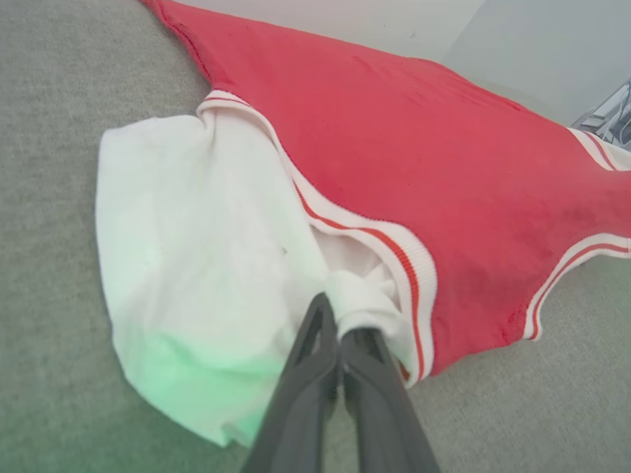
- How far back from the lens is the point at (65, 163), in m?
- 0.171m
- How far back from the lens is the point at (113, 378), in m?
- 0.128m
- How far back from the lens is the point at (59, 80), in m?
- 0.196m
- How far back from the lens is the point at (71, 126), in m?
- 0.183m
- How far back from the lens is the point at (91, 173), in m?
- 0.171m
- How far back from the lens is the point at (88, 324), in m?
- 0.135m
